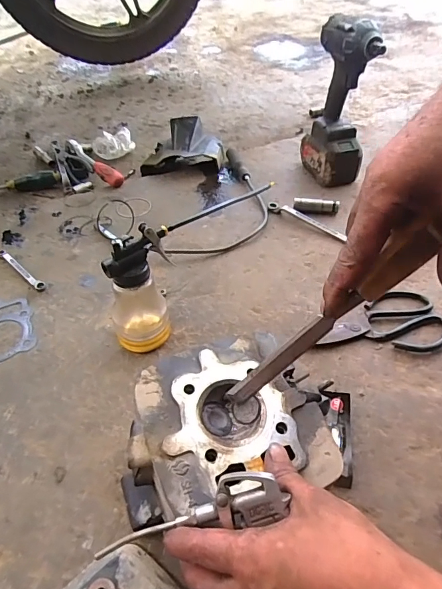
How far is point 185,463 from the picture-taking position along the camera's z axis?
1.081 feet

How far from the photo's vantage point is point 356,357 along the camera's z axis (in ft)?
1.641

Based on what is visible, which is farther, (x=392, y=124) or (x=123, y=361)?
(x=392, y=124)

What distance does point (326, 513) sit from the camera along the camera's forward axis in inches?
10.22

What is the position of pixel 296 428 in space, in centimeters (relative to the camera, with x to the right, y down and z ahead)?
(6.5, 11.5, 35.1)

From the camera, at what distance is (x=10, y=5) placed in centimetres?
102.9

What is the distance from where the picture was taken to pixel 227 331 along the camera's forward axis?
1.767 ft

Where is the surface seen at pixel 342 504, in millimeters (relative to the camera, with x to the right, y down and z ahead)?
(79, 138, 268)

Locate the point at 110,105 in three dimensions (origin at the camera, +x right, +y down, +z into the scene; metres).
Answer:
(-0.302, -0.517, 1.115)

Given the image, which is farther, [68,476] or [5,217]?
[5,217]

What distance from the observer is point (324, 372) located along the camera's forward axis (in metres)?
0.484

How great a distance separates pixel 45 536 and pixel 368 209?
401 mm

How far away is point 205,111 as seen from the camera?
3.589 feet

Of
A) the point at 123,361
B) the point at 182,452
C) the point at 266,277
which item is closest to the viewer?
the point at 182,452

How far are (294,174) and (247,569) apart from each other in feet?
2.351

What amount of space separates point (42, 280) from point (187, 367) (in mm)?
359

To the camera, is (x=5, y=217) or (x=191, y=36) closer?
(x=5, y=217)

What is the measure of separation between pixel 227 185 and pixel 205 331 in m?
0.368

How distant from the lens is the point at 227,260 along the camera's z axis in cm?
64.0

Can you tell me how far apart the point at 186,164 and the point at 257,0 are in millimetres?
1384

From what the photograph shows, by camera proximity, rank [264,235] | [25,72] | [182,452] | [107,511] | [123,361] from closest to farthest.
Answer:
[182,452], [107,511], [123,361], [264,235], [25,72]

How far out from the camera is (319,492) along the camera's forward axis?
27.8 cm

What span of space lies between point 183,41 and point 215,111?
0.579m
